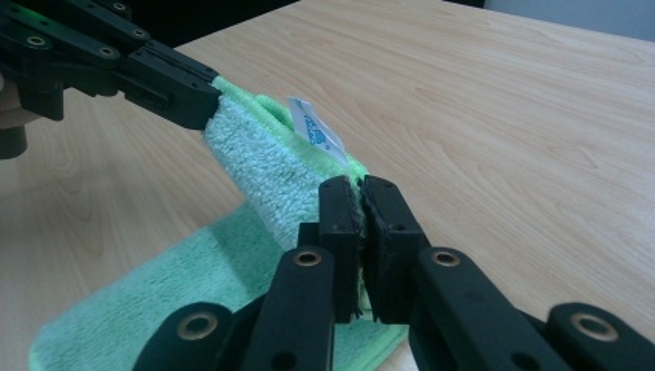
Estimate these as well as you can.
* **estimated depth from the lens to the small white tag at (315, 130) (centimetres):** 12
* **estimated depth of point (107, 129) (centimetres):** 33
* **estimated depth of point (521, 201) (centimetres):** 21
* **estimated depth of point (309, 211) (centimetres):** 10
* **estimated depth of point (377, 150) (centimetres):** 26
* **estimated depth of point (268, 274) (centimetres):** 19
